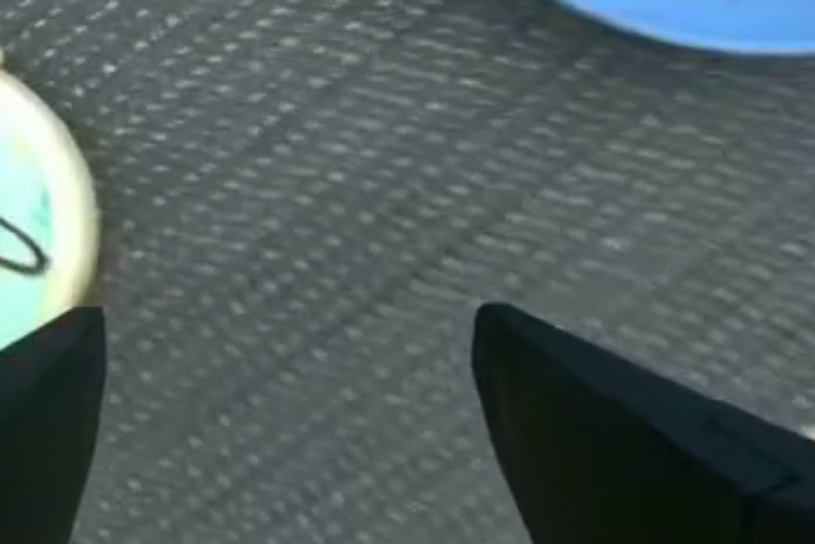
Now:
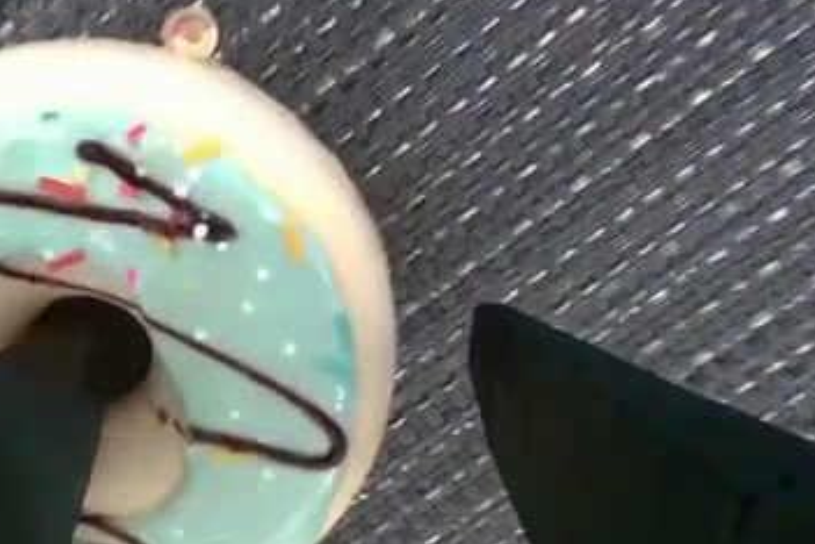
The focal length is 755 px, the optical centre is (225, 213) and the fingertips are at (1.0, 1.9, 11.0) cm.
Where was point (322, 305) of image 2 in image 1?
[32, 183]
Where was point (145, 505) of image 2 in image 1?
out of view
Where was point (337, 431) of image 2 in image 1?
[40, 253]
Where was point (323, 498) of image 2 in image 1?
[34, 292]
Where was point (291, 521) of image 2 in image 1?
[18, 307]
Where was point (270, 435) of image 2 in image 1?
[7, 254]
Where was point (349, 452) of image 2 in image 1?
[50, 269]
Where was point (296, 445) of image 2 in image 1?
[20, 260]
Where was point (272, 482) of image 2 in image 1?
[9, 282]
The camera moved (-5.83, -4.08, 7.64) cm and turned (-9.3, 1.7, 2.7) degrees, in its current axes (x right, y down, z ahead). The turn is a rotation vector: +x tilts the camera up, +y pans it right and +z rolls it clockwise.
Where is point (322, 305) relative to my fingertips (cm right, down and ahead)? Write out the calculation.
Same point in image 1: (32, 183)
Lens distortion: small
With the camera's turn undone = (32, 183) rotated by (9.3, -1.7, -2.7) degrees = (0, 68)
Parallax in x = 0 - 322 = -322 px
Pixels from centre = 0 - 225 = -225 px
Depth = (focal length * move right - pixels from centre * move ahead) / parallax = (755 * (-5.83) - (-225) * 7.64) / (-322) = (-4401.65 - (-1719)) / (-322) = -2682.65 / (-322) = 8.3 cm
Right of the camera = (x - centre x) * depth / focal length = (322 - 225) * 8.3 / 755 = 1.1 cm
Down from the camera = (y - centre y) * depth / focal length = (305 - 213) * 8.3 / 755 = 1.0 cm
Offset = (right, down, depth) - fingertips = (1.1, 1.0, 8.3) - (1.0, 1.9, 11.0) = (0.1, -0.9, -2.7) cm
Between the fingers? maybe
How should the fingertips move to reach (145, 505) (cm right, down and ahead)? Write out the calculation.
Same point in image 1: out of view, so can't triangulate
Depth: about 9.4 cm
Right of the camera = (x - centre x) * depth / focal length = (145 - 225) * 9.4 / 755 = -1.0 cm
Down from the camera = (y - centre y) * depth / focal length = (505 - 213) * 9.4 / 755 = 3.6 cm
Offset = (right, down, depth) - fingertips = (-1.0, 3.6, 9.4) - (1.0, 1.9, 11.0) = (-2.0, 1.7, -1.6) cm
Between the fingers? maybe
